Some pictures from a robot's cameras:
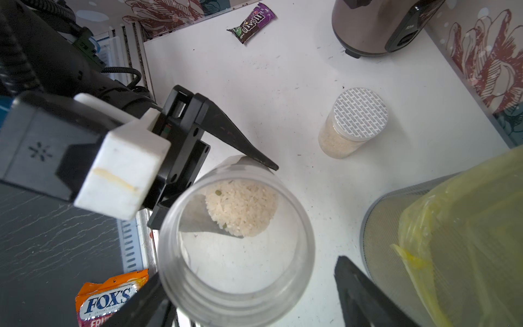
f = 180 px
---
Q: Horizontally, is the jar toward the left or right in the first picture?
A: Right
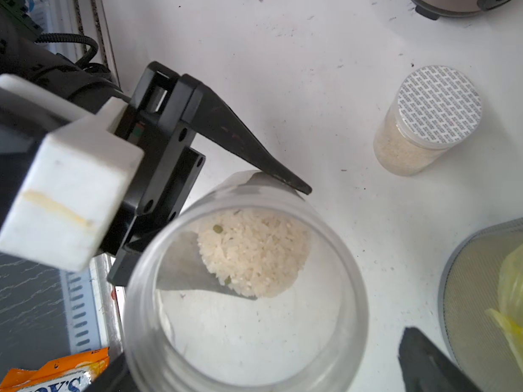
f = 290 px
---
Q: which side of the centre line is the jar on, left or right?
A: Right
